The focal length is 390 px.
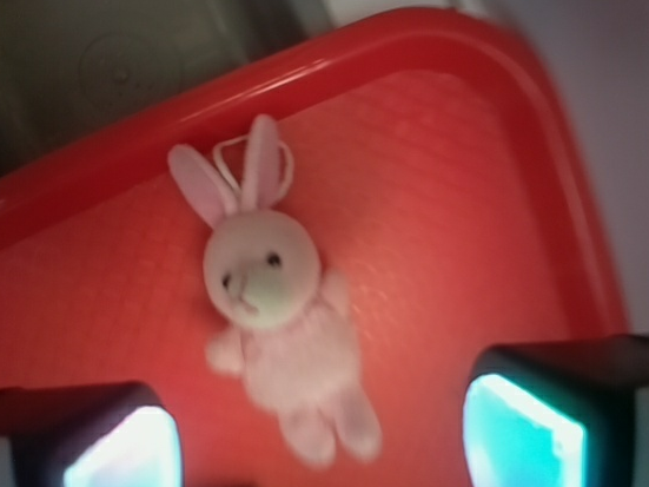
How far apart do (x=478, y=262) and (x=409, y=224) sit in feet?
0.107

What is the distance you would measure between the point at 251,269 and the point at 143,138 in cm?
5.1

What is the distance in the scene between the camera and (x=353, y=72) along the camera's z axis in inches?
5.09

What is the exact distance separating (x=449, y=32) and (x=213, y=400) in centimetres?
15.3

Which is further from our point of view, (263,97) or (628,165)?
(628,165)

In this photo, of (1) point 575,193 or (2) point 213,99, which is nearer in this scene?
(2) point 213,99

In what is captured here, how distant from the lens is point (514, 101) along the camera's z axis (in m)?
0.137

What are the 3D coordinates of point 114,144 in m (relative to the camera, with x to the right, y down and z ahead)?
(-0.062, -0.029, 0.113)

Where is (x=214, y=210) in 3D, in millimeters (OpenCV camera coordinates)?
(-34, -10, 122)

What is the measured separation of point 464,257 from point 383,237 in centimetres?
3.4

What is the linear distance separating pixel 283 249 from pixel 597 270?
0.123 m

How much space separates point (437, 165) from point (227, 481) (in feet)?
0.473

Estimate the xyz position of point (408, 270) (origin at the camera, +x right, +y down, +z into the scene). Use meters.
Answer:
(0.031, 0.010, 0.146)

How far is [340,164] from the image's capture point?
0.449ft

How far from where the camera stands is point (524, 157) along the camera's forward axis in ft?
0.471

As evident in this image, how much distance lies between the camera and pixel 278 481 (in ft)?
0.486

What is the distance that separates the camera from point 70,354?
0.130 metres

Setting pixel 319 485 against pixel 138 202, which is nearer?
pixel 138 202

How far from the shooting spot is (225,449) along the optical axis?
0.143m

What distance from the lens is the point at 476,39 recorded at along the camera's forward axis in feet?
0.426

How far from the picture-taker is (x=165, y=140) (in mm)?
117
